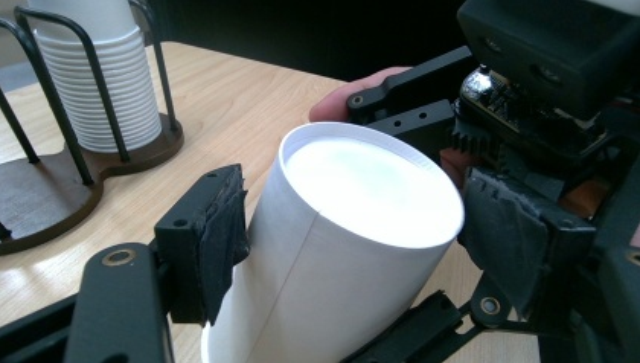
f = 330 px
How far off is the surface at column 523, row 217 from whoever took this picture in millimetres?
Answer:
About 73 millimeters.
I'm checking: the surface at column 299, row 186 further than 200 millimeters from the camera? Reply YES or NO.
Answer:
NO.
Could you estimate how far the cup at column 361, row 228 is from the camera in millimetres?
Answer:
About 76 millimeters.
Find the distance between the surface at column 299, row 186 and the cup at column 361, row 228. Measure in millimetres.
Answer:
About 18 millimeters.
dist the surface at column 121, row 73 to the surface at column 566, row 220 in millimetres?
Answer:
About 314 millimeters.
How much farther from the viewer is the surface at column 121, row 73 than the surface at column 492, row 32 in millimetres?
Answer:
About 186 millimeters.
